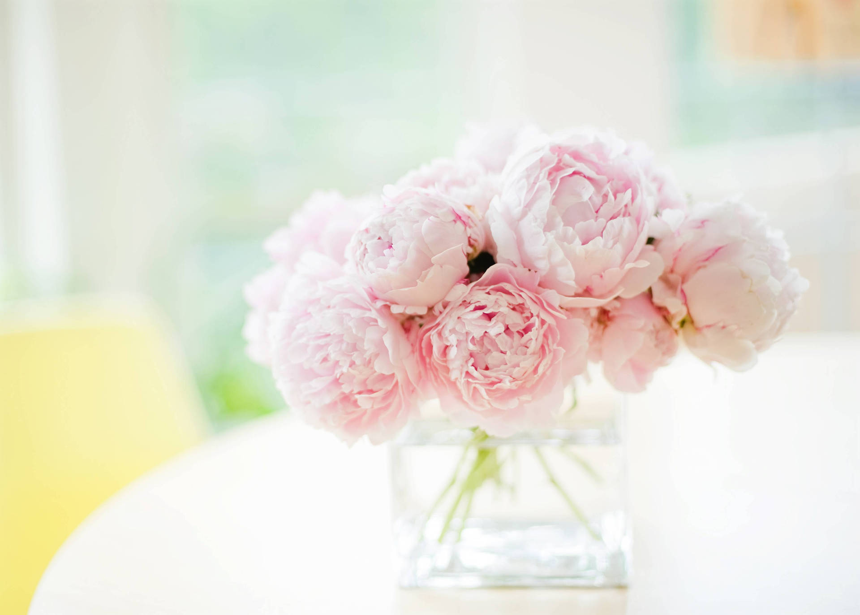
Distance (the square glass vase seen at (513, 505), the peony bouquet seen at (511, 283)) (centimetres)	15.5
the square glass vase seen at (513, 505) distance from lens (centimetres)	69.4
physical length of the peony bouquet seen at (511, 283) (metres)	0.275
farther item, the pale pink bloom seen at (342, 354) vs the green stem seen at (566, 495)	green stem
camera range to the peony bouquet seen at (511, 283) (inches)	23.8
